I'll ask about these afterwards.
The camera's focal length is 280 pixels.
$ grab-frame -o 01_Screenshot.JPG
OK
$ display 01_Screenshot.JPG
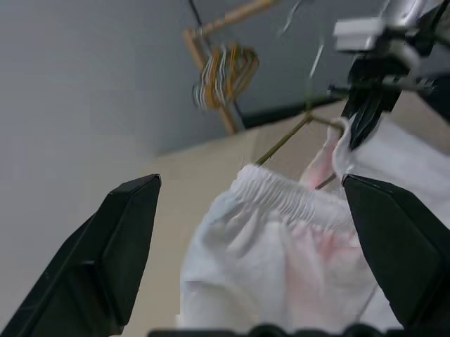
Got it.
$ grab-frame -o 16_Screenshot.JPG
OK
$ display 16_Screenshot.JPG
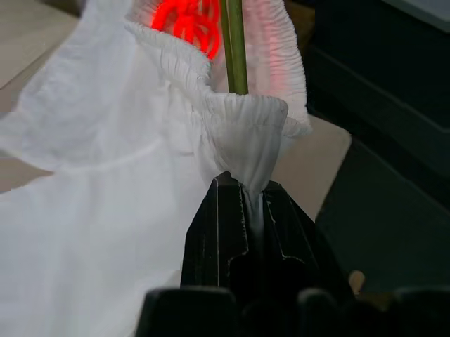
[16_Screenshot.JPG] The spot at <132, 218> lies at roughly 279 millimeters from the camera.
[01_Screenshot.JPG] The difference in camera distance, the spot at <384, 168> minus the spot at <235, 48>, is -466 millimeters.
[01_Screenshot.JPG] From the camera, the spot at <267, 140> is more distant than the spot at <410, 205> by 662 millimeters.
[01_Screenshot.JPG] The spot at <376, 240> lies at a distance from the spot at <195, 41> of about 820 millimeters.
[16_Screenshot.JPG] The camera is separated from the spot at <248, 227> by 66 millimeters.
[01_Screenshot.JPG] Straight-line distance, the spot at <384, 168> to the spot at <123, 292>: 324 millimeters.
